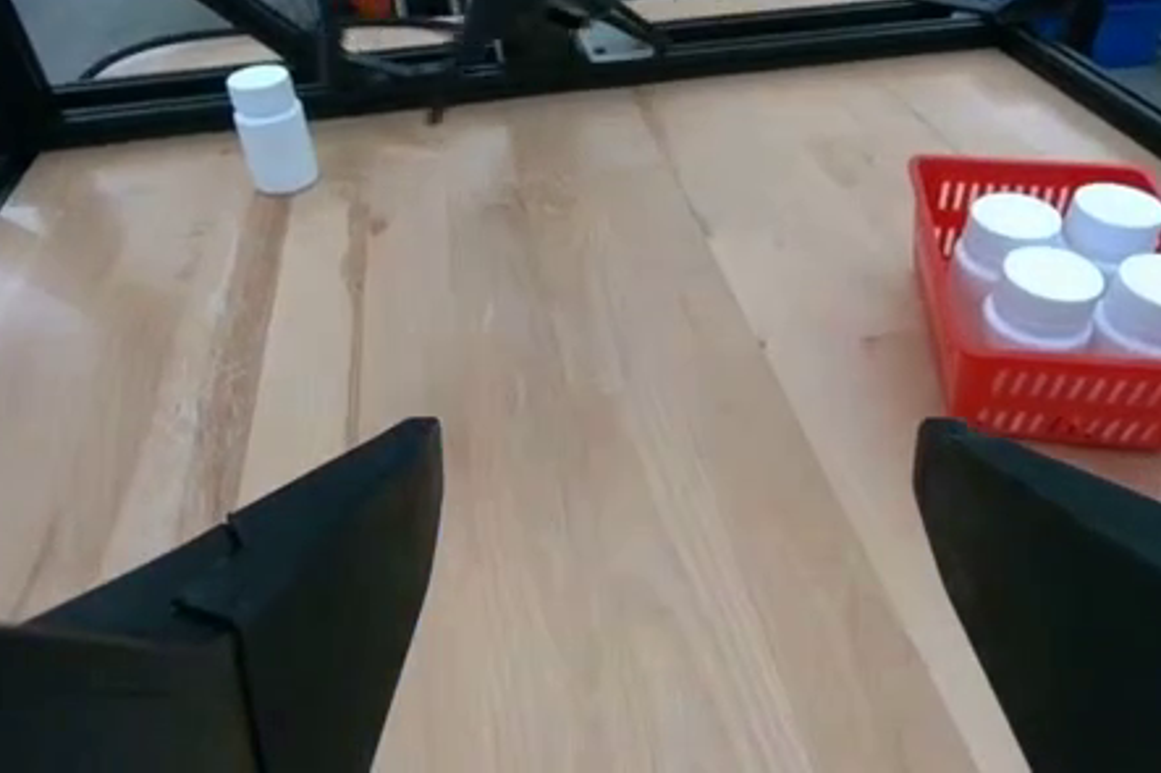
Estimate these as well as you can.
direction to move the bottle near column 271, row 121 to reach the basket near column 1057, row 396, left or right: right
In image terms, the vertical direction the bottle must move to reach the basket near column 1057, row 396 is down.
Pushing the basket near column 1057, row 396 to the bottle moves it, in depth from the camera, farther
